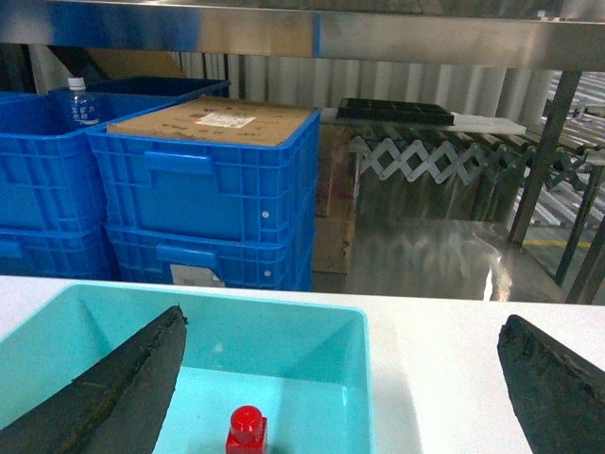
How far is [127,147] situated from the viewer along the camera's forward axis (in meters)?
0.566

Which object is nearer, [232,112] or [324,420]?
[324,420]

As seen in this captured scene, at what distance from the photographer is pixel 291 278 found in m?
0.731

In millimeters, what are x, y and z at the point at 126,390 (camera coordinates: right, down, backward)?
(-35, 29, -72)

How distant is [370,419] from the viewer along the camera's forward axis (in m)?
0.257

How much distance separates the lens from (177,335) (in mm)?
93

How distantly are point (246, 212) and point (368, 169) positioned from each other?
99.4 centimetres

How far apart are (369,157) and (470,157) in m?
0.412

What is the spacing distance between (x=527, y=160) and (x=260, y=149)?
1.284 meters

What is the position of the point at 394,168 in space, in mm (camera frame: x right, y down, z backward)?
(333, -262, -1466)

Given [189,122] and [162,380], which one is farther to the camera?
[189,122]

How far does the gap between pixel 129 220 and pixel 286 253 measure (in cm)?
26.9

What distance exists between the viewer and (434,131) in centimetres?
148.0

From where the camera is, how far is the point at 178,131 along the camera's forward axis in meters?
0.642

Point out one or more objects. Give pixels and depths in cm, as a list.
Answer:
- shelf (378, 39): 75.2 cm

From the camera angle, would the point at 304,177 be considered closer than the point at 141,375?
No

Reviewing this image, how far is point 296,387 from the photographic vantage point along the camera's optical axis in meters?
0.406

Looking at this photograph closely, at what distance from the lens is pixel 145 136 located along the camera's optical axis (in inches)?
22.02
